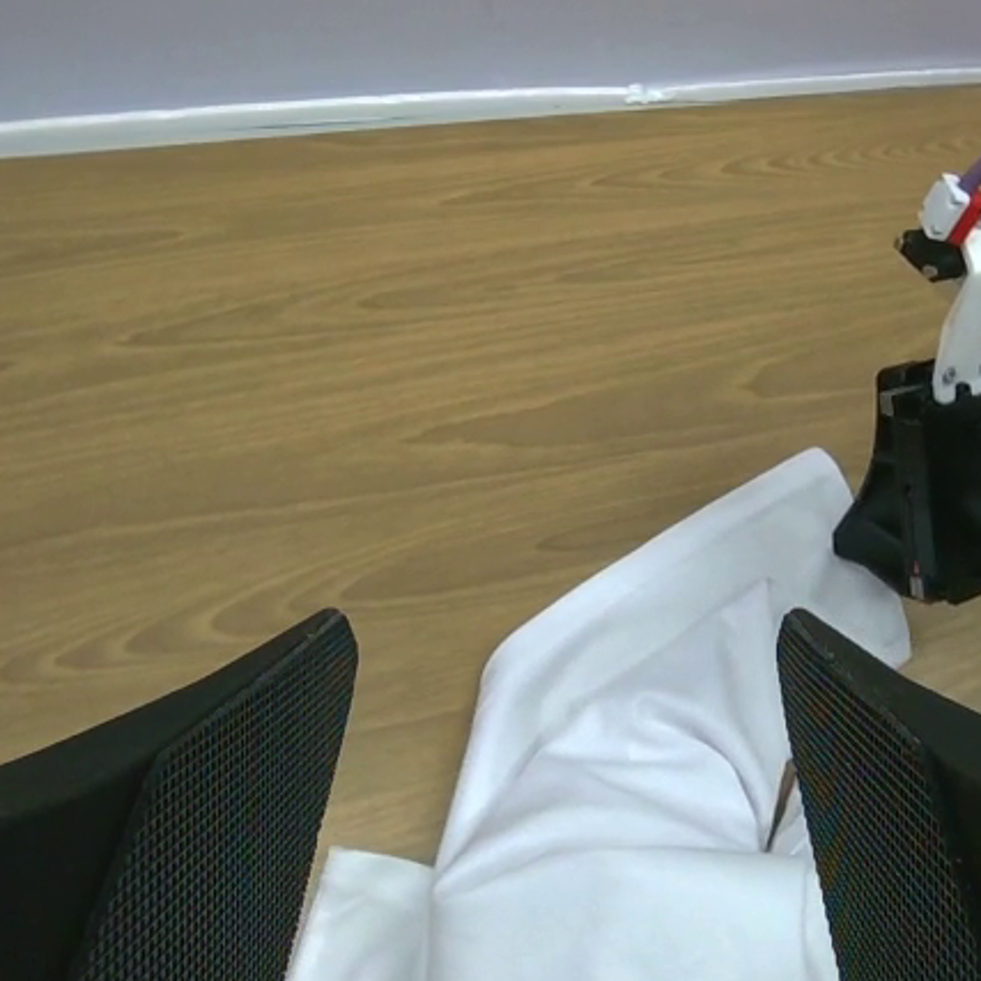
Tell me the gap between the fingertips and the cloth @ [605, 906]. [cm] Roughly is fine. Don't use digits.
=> twenty centimetres
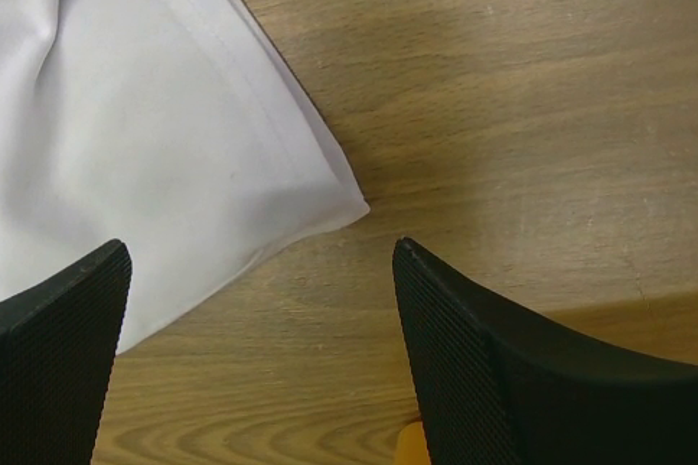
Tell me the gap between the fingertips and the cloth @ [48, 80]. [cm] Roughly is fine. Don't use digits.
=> twelve centimetres
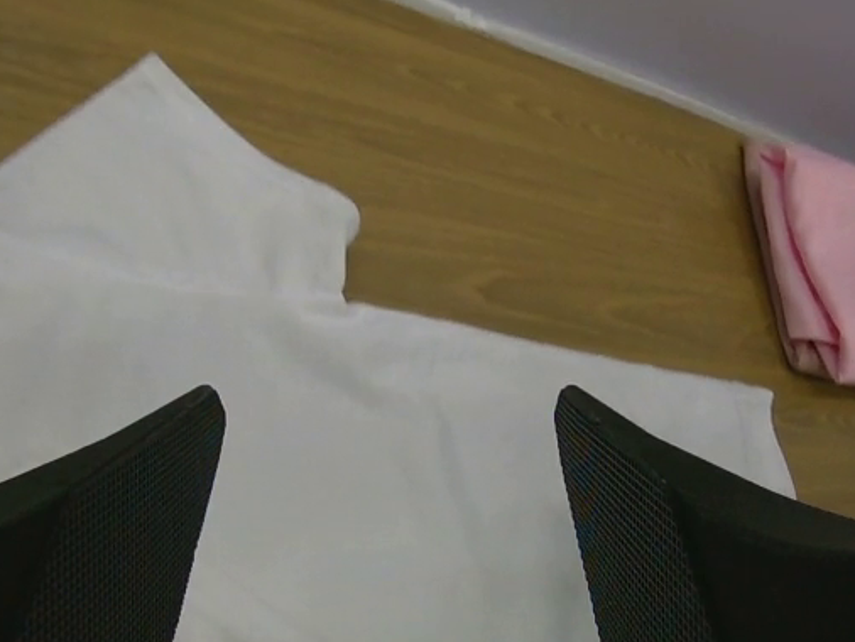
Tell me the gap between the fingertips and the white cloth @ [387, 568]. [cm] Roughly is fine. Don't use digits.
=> twenty centimetres
